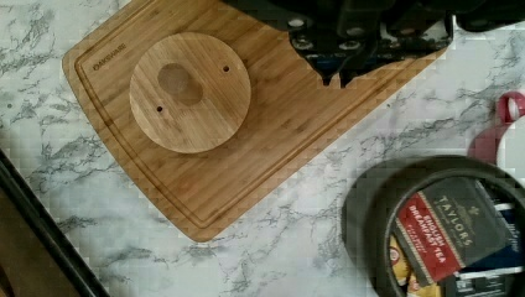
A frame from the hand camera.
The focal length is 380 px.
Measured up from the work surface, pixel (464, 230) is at 130 millimeters.
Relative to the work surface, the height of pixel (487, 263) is 129 millimeters.
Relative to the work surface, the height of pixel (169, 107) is 45 millimeters.
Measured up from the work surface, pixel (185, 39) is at 46 millimeters.
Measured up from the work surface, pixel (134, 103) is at 45 millimeters.
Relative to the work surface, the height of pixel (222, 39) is 22 millimeters.
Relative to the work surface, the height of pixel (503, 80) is 0 millimeters.
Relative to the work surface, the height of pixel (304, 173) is 0 millimeters.
